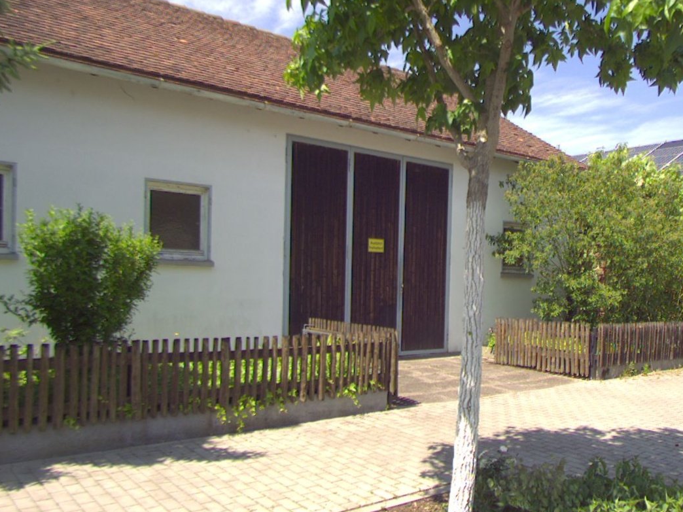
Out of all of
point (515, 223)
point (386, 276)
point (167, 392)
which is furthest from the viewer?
point (515, 223)

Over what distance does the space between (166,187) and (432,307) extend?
15.3ft

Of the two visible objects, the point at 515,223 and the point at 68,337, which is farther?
the point at 515,223

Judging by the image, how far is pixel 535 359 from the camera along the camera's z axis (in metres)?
9.79

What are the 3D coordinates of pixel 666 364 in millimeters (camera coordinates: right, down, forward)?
(5336, 1708, 10036)

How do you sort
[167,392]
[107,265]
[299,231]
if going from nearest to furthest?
[167,392]
[107,265]
[299,231]

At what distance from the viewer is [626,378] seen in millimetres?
9134

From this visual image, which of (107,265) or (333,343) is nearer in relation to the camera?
(107,265)

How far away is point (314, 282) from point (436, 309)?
2.45 m

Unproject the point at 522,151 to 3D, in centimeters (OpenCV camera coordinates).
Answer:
(328, -183, 1156)

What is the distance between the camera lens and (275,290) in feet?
30.8

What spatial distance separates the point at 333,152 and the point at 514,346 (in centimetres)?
407

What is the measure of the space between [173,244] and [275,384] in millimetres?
3324

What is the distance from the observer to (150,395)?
18.0 ft

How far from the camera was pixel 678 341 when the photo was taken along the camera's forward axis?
1017cm

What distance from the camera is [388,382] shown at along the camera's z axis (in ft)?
27.4

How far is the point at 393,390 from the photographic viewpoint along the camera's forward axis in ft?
25.8

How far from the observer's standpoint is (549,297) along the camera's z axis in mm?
10800

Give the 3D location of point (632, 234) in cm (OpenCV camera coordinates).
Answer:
(458, -34, 975)

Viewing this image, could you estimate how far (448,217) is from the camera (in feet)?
36.4

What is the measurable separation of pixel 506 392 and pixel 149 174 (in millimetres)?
5172

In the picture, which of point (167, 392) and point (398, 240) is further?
point (398, 240)

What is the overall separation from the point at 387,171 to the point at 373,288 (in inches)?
71.5
